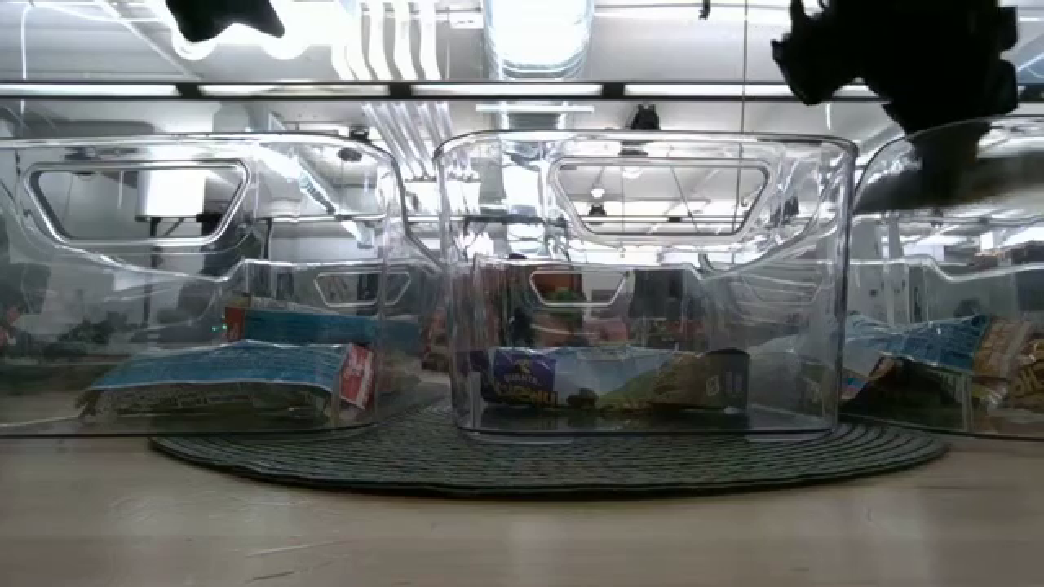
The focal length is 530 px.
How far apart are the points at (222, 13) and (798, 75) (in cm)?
46.3
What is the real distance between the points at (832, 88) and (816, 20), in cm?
6.6
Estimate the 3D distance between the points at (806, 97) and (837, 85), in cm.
1.9
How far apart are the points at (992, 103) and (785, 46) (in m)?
0.11
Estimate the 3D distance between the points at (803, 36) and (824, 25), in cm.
1.2
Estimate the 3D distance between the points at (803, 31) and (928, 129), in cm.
9.1
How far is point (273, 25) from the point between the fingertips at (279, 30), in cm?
0.7
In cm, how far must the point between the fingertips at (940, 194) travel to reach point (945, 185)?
1.3
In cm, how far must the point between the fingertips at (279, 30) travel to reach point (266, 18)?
1.3
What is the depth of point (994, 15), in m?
0.28
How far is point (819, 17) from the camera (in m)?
0.31
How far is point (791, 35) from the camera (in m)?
0.32
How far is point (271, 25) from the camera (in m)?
0.46
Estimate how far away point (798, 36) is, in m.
0.32
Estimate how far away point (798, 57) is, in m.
0.34
